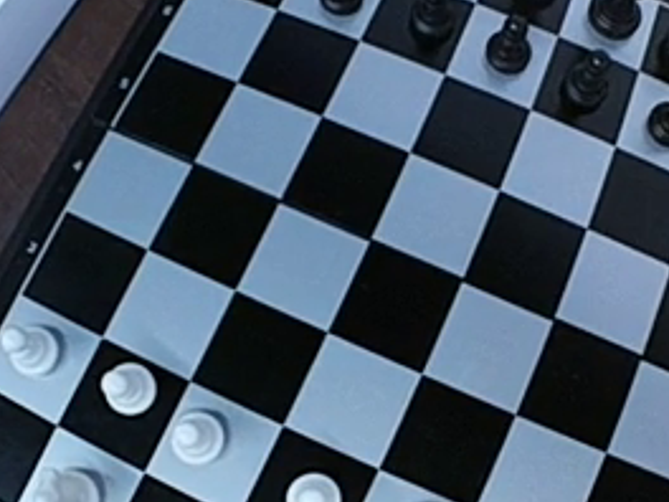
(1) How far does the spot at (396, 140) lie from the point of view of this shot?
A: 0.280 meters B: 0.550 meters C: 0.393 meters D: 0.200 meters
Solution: A
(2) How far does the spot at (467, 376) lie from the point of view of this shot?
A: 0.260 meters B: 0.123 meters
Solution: A
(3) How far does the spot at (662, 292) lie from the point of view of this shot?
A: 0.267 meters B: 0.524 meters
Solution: A
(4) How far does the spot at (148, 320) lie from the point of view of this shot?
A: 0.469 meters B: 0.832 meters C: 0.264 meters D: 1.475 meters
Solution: C
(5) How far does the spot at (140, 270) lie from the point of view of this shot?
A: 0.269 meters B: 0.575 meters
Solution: A
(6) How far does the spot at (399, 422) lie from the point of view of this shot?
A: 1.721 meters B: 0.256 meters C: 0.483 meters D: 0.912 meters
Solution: B
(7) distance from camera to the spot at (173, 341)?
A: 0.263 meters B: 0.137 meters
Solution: A
